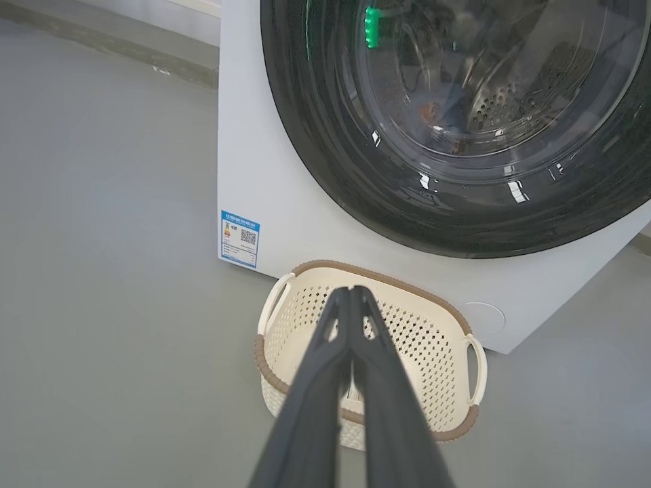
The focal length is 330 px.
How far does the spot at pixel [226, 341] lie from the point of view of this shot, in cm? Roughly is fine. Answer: 52 centimeters
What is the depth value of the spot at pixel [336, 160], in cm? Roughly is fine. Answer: 40 centimeters
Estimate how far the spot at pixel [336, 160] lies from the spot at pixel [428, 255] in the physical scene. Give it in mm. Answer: 205 millimeters
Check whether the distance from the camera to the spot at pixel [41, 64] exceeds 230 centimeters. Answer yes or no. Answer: No
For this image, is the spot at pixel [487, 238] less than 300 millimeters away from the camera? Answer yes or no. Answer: No
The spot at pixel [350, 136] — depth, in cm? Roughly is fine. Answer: 39 centimeters
